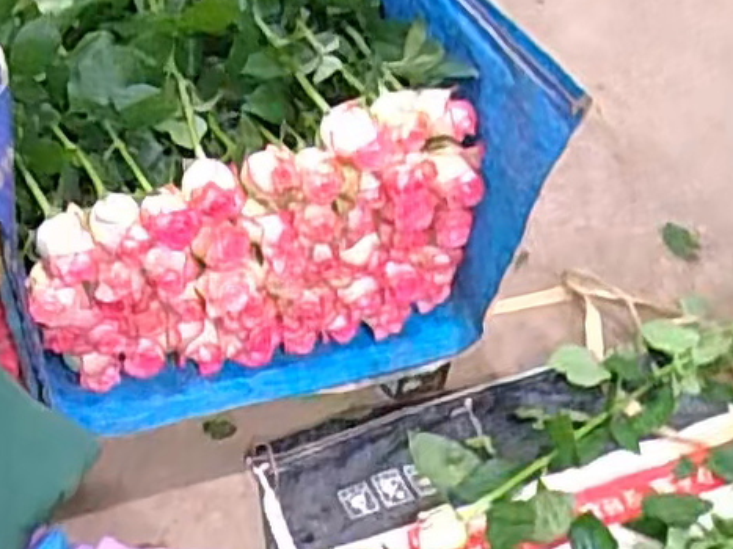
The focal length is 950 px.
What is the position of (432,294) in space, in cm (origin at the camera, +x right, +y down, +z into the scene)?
(5.7, 1.7, 89.1)

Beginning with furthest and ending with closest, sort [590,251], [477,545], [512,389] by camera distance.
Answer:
[590,251], [512,389], [477,545]

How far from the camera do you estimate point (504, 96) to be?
2.585ft

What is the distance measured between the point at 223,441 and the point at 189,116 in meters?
0.32

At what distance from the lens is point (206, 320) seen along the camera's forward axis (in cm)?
81.7

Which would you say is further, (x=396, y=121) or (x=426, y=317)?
(x=426, y=317)

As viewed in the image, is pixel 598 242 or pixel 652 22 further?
pixel 652 22

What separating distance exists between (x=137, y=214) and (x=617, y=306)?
56.8 centimetres

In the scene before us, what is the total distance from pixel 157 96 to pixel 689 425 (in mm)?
587

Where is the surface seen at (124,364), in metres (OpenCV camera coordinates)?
(-0.217, 0.081, 0.833)

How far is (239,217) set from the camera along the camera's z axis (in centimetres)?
76.8

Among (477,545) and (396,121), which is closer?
(396,121)

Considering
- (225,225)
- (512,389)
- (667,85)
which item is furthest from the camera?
(667,85)

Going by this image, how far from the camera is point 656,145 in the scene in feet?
4.29

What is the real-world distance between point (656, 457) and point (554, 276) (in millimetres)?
237

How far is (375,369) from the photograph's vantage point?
2.930 feet

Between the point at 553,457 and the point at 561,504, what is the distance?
0.211 feet

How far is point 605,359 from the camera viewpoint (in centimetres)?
97.8

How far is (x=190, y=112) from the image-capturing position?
0.87 meters

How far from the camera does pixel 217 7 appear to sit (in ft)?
2.96

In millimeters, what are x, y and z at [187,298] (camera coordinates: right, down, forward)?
(-152, 21, 791)

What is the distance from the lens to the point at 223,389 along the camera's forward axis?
841 mm

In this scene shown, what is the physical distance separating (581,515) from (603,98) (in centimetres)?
67.7
